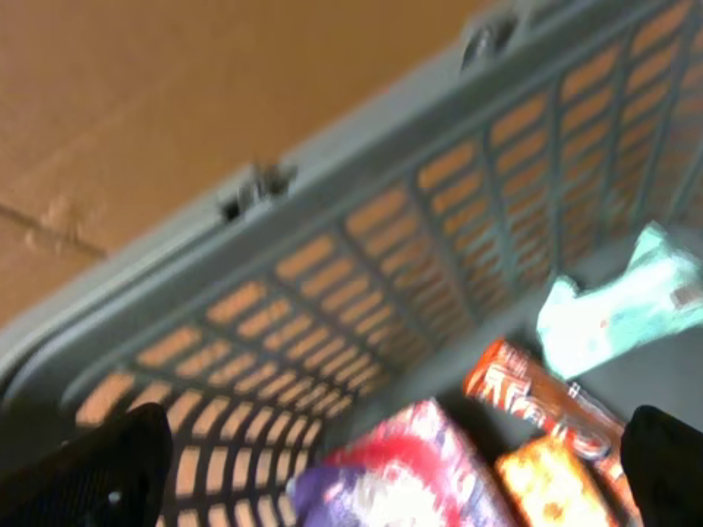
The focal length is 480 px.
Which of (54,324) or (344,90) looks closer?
(54,324)

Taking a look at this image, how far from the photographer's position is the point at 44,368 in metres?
0.183

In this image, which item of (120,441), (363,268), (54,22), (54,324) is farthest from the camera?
(54,22)

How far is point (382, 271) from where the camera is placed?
0.238 meters

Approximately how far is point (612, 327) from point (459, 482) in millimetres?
147

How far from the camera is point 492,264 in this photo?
0.924ft

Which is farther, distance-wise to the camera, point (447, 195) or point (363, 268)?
point (363, 268)

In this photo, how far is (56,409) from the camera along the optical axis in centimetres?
19.2

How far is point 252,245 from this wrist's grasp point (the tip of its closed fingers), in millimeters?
107

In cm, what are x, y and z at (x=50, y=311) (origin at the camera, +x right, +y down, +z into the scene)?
(-10.7, 1.7, 17.9)

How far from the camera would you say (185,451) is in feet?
0.879

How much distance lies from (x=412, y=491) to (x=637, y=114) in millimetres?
253

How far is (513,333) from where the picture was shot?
0.354 metres

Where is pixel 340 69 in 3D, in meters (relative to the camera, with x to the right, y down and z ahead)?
(-0.007, -0.144, 0.353)

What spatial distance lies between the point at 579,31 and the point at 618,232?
20.9cm

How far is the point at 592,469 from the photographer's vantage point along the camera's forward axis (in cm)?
29.9

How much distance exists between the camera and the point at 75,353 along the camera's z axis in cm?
18.6

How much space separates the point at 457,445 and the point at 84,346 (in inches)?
8.91

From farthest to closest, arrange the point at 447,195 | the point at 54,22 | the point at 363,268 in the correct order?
the point at 54,22, the point at 363,268, the point at 447,195

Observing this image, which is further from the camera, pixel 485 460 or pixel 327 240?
pixel 485 460

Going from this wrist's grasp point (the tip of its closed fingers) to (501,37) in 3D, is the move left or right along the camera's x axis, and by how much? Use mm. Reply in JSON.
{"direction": "right", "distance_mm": 44}

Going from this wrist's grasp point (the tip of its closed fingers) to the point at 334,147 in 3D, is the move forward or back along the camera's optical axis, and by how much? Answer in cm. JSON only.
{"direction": "forward", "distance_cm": 7.8}

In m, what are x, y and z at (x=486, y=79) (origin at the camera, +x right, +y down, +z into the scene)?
(0.048, -0.066, 0.166)

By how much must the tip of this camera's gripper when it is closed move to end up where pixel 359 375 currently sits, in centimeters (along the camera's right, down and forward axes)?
(-0.1, 4.5, 23.9)

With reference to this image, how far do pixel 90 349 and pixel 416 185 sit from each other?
14.1 centimetres

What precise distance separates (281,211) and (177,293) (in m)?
0.052

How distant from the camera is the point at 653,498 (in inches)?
3.19
